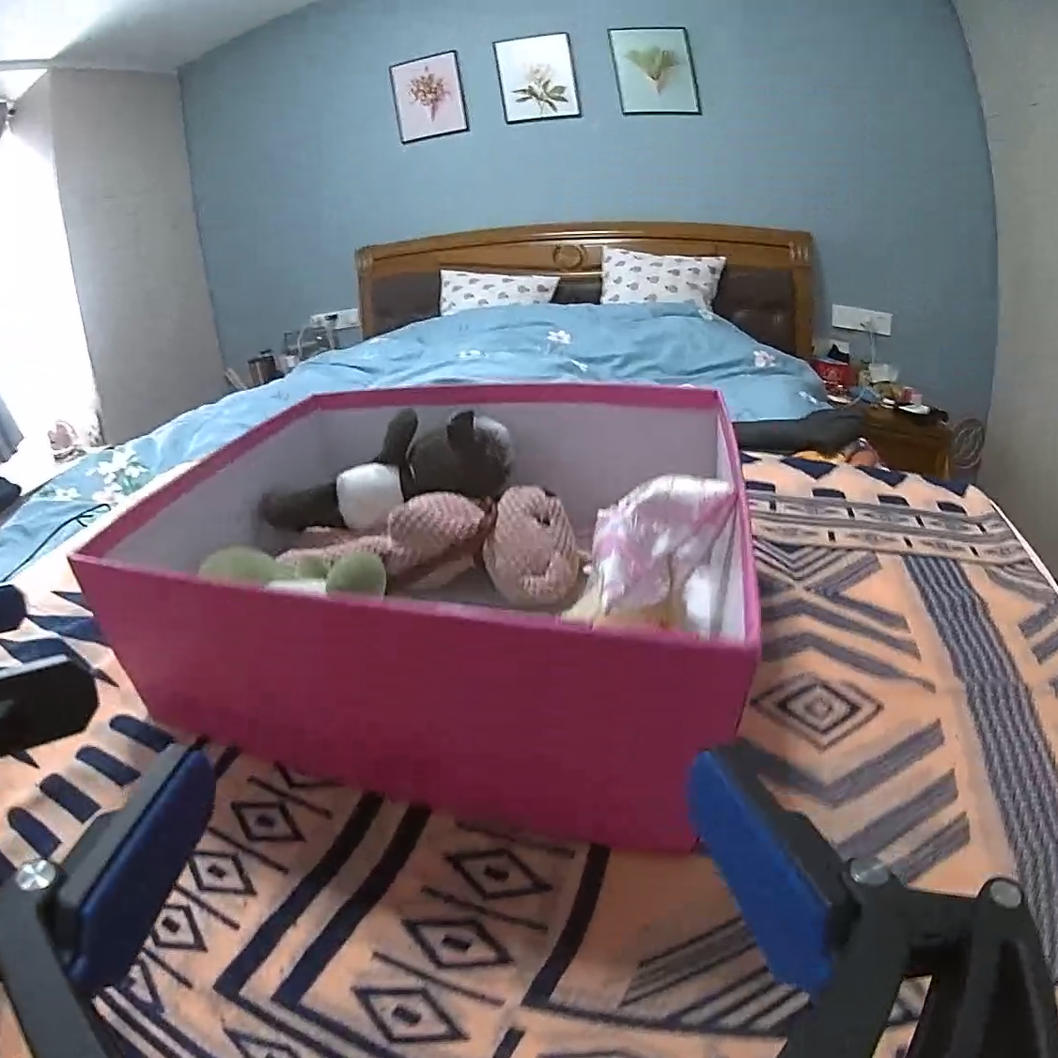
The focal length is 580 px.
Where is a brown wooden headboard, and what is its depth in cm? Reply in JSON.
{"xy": [766, 282], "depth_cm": 154.1}
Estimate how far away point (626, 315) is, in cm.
153.8
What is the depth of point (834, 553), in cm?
32.8
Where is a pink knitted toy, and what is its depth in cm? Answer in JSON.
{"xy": [521, 536], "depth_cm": 29.9}
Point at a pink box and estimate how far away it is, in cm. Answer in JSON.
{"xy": [516, 719], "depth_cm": 17.2}
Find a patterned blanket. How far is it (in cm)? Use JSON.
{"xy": [385, 1011], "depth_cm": 15.4}
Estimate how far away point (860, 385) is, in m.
1.571
